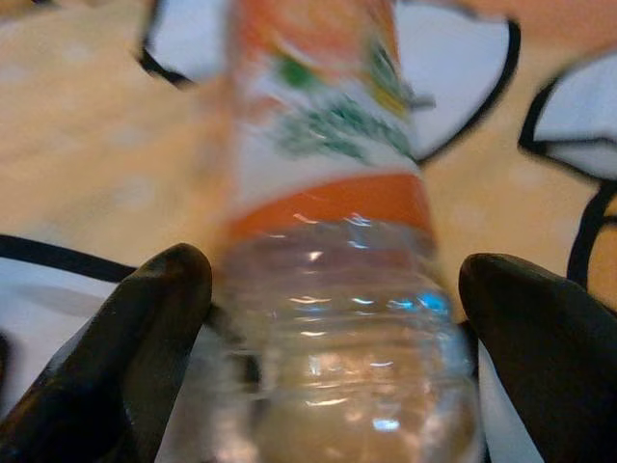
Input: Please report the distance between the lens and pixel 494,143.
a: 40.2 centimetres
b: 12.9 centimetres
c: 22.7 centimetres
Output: b
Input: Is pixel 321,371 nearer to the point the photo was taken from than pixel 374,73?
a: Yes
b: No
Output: a
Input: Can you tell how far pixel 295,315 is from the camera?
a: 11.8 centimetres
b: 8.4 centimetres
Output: b
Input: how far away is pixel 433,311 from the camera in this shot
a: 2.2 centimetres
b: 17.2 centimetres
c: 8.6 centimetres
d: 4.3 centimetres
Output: c
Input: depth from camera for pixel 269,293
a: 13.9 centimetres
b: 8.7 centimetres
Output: b
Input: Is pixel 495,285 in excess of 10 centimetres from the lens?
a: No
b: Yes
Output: a
